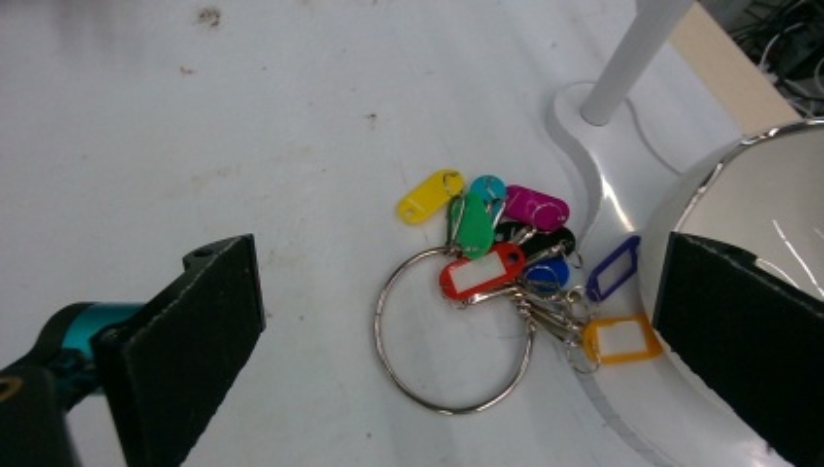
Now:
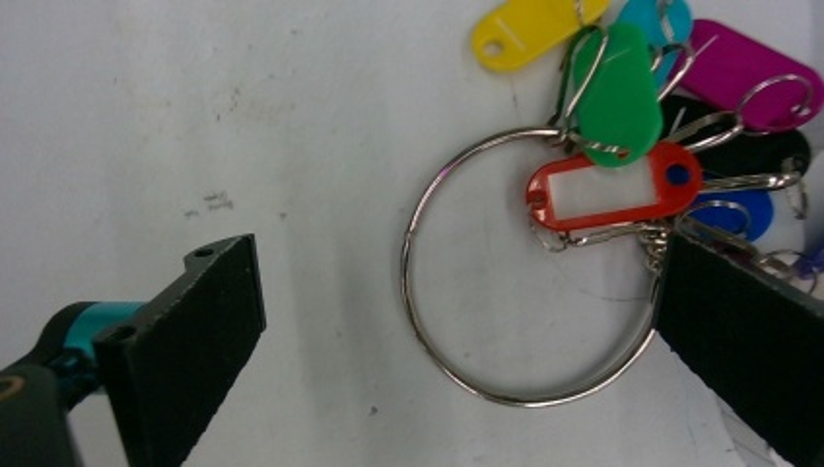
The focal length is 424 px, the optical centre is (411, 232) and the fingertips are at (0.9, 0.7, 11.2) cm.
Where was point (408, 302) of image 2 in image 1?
[382, 356]
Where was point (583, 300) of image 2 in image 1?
[487, 341]
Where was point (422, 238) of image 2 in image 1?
[385, 317]
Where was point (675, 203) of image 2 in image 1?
[515, 271]
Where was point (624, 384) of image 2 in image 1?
[526, 391]
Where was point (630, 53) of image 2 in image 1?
[476, 205]
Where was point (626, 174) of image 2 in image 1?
[489, 262]
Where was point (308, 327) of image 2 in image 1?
[320, 384]
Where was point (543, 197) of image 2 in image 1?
[449, 282]
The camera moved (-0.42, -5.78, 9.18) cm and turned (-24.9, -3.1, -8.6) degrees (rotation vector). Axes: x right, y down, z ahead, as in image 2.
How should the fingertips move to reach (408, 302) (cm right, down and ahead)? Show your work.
Match in image 1: (382, 356)
Lens distortion: small
Corrected for the turn = (382, 356) rotated by (24.9, 3.1, 8.6) degrees = (402, 165)
Parallax in y = 165 - 302 = -137 px
Pixels from centre = 165 - 232 = -67 px
Depth = (focal length × move down - pixels from centre × move ahead) / parallax = (424 × (-5.78) - (-67) × 9.18) / (-137) = (-2450.72 - (-615.06)) / (-137) = -1835.66 / (-137) = 13.4 cm
Right of the camera = (x - centre x) × depth / focal length = (408 - 411) × 13.4 / 424 = -0.1 cm
Down from the camera = (y - centre y) × depth / focal length = (302 - 232) × 13.4 / 424 = 2.2 cm
Offset = (right, down, depth) - fingertips = (-0.1, 2.2, 13.4) - (0.9, 0.7, 11.2) = (-1.0, 1.5, 2.2) cm
Is that point where the fingertips would close? no
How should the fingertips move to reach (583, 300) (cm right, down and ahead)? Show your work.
Match in image 1: (487, 341)
Lens distortion: small
Corrected for the turn = (487, 341) rotated by (24.9, 3.1, 8.6) degrees = (506, 166)
Parallax in y = 166 - 300 = -134 px
Pixels from centre = 166 - 232 = -66 px
Depth = (focal length × move down - pixels from centre × move ahead) / parallax = (424 × (-5.78) - (-66) × 9.18) / (-134) = (-2450.72 - (-605.88)) / (-134) = -1844.84 / (-134) = 13.8 cm
Right of the camera = (x - centre x) × depth / focal length = (583 - 411) × 13.8 / 424 = 5.6 cm
Down from the camera = (y - centre y) × depth / focal length = (300 - 232) × 13.8 / 424 = 2.2 cm
Offset = (right, down, depth) - fingertips = (5.6, 2.2, 13.8) - (0.9, 0.7, 11.2) = (4.7, 1.5, 2.6) cm
Is that point where the fingertips would close? no
